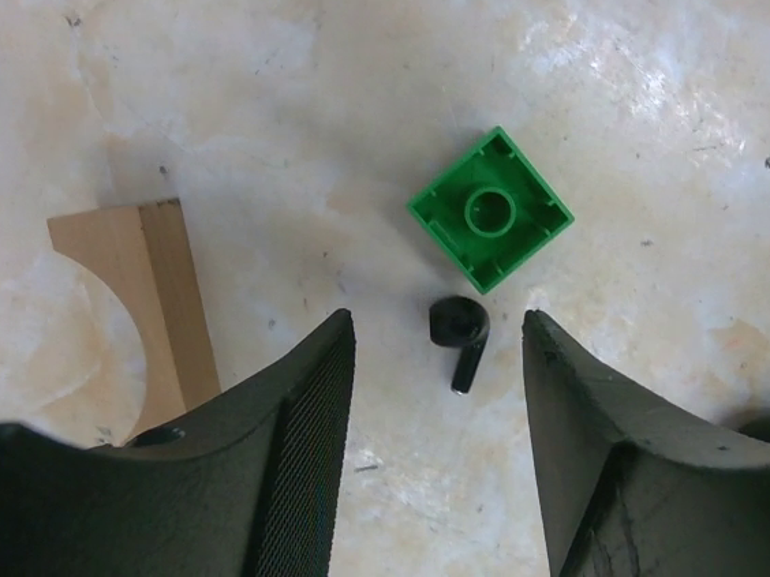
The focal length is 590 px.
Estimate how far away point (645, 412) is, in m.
0.08
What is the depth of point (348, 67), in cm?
16.8
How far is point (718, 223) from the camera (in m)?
0.18
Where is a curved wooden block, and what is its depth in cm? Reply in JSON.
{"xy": [126, 242], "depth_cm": 15.0}
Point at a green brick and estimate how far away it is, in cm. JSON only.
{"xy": [488, 209], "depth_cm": 15.9}
